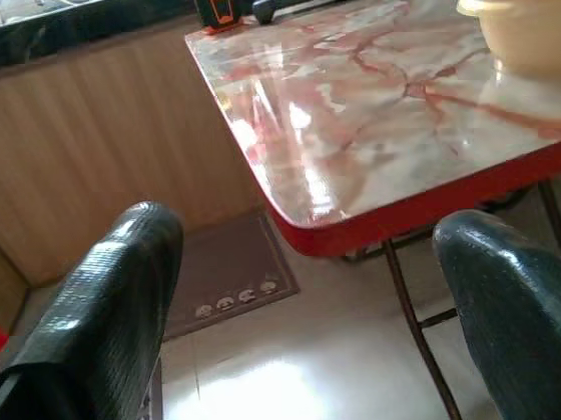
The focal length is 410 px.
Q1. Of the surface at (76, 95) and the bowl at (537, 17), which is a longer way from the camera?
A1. surface at (76, 95)

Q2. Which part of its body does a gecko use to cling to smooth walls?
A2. Its toe pads

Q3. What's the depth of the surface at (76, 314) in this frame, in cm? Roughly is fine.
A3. 6

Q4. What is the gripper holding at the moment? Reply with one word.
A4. Nothing

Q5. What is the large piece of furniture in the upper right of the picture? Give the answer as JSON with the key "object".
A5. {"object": "table"}

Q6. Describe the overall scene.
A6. This is an indoor view, tilted to one side, with two dark gripper fingers in the foreground. A table with a glossy marble-patterned top and a red edge stands on thin metal legs, with a pale container on it. Behind it are a wood-look panel and a dark brown mat on a shiny, light-coloured floor.

